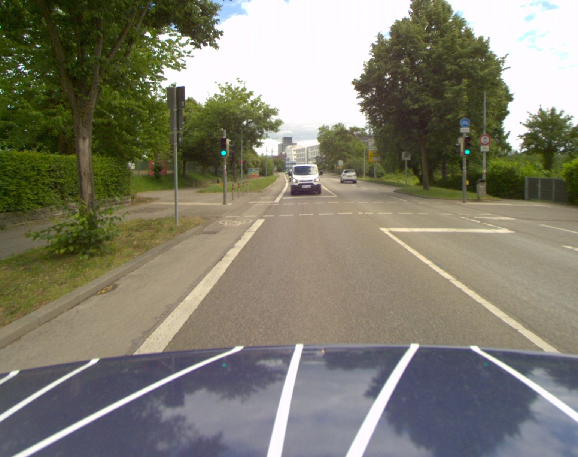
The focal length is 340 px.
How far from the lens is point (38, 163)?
10.1 meters

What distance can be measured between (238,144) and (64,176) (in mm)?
24830

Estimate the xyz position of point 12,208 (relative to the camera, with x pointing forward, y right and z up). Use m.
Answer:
(9.26, -7.29, 0.58)

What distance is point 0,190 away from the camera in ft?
29.0

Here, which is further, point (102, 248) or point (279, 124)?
point (279, 124)

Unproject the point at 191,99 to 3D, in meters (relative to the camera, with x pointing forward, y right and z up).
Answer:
(40.10, -11.92, 15.83)

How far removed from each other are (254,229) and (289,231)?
1.16 m

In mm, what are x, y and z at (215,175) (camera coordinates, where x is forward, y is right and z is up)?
(56982, -12427, 9122)

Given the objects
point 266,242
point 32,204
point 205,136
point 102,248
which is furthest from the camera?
point 205,136

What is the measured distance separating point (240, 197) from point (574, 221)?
1626 centimetres

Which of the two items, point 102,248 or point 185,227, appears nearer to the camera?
point 102,248

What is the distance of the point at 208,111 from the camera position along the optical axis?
30.8 metres

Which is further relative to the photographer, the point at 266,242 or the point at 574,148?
the point at 574,148

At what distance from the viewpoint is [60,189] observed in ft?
36.0

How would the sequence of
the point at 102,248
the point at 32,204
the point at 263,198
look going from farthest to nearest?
the point at 263,198 > the point at 32,204 > the point at 102,248

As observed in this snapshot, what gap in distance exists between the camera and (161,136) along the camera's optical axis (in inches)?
638

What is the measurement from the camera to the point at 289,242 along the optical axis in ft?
26.7

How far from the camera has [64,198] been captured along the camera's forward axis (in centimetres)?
1126

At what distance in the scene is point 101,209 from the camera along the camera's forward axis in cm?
656

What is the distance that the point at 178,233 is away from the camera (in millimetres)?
9091

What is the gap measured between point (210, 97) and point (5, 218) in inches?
1102

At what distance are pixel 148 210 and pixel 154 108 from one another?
4588 millimetres

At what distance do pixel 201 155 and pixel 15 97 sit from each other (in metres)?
28.6
